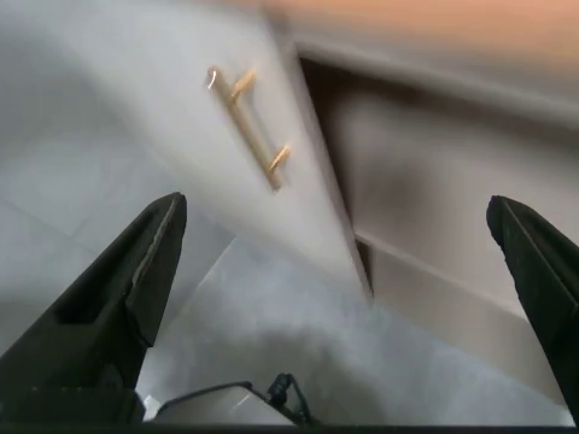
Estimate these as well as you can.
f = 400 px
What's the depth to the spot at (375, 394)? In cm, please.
80.3
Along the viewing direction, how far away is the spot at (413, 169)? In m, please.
0.524
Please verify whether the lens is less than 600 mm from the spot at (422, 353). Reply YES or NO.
NO
